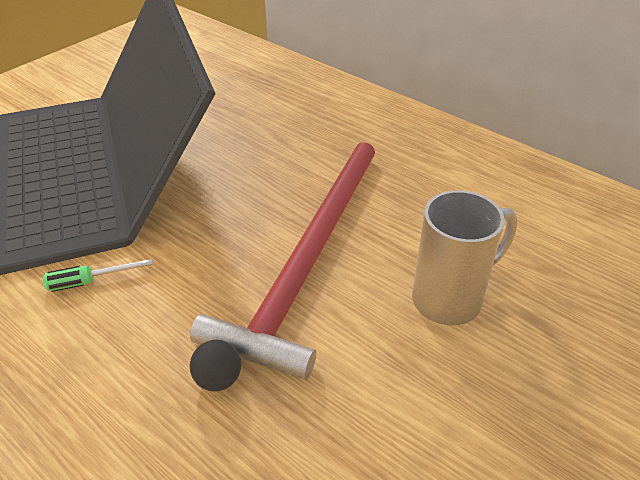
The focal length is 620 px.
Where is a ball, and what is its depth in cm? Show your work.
Position in the image: (215, 365)
Edges: (189, 366), (240, 366)
Size in the image = 240 − 189 = 51 px
Physical size ≈ 4.1 cm
Depth = focal length × physical size ÷ size in the image = 620 × 4.1 ÷ 51 = 49.8 cm
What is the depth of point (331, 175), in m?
0.748
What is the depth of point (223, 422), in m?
0.507
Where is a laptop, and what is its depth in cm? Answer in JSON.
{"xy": [101, 150], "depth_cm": 76.6}
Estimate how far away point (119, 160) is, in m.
0.728
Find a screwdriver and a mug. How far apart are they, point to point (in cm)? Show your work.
Screwdriver: at (82, 275), depth ≈ 60.6 cm
Mug: at (458, 261), depth ≈ 52.3 cm
Gap in the image plane ≈ 34.8 cm
Depth gap = 60.6 − 52.3 = 8.3 cm
Total distance = √(gap in the image plane² + depth gap²) = √(34.8² + 8.3²) = 35.8 cm
